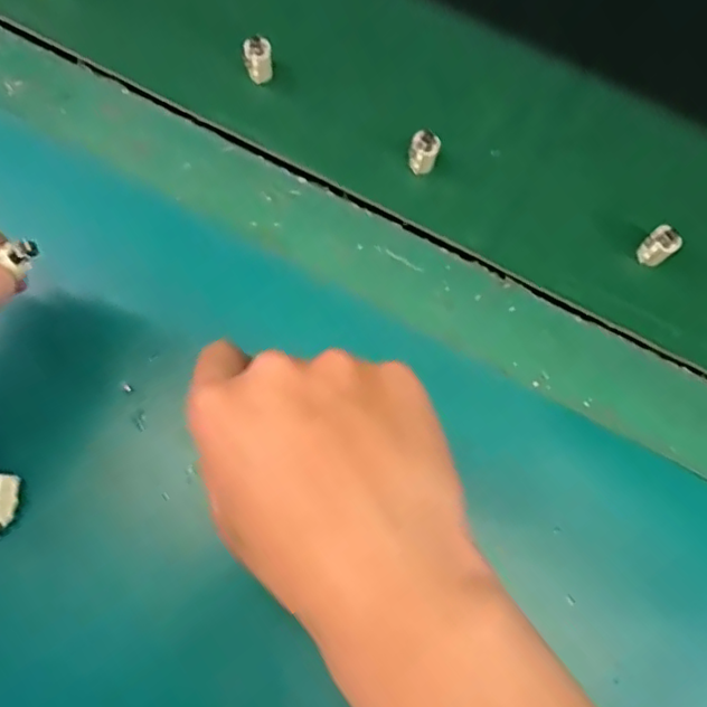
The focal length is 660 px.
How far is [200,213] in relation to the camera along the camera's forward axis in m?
0.358

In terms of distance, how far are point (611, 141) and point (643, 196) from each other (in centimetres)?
3.6

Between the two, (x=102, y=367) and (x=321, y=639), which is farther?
(x=102, y=367)

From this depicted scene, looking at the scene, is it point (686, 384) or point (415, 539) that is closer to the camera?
point (415, 539)

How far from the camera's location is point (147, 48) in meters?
0.439

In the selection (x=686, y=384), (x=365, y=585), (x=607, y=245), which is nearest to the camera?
(x=365, y=585)

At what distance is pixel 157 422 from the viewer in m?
0.379

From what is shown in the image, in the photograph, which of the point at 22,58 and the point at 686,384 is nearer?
the point at 686,384

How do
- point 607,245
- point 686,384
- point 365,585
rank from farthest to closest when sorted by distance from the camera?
point 607,245, point 686,384, point 365,585

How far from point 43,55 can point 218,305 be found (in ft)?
0.599

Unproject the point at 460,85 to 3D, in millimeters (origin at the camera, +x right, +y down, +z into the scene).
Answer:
(62, -155, 380)

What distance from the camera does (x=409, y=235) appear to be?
35.8 centimetres

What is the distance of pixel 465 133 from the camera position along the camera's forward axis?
1.243 feet

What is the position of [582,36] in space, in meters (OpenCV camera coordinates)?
(0.181, -0.251, 0.521)

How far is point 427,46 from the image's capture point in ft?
1.236

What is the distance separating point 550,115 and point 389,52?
0.100m

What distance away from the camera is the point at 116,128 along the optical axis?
36.6cm

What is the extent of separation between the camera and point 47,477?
367mm

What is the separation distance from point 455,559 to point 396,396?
0.059 metres

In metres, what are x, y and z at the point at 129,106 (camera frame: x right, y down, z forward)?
(-0.125, -0.138, 0.368)

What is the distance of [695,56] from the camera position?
0.528m

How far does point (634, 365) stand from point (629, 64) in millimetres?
318

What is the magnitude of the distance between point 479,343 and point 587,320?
6.0cm
